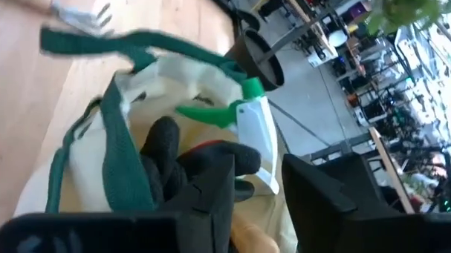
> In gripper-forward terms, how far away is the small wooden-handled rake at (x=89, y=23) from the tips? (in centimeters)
Approx. 22.3 centimeters
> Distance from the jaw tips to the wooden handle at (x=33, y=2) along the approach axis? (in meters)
Approx. 0.180 meters
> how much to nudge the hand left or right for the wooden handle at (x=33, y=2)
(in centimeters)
Left 21.9 centimeters
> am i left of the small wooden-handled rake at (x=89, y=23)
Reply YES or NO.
NO
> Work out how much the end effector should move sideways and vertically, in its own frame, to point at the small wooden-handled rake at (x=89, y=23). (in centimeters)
Left 19.0 centimeters, then up 6.7 centimeters
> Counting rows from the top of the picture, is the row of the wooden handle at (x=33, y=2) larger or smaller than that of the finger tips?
Smaller
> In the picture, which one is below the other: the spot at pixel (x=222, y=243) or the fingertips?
The spot at pixel (x=222, y=243)
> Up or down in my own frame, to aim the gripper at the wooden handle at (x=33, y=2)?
Up
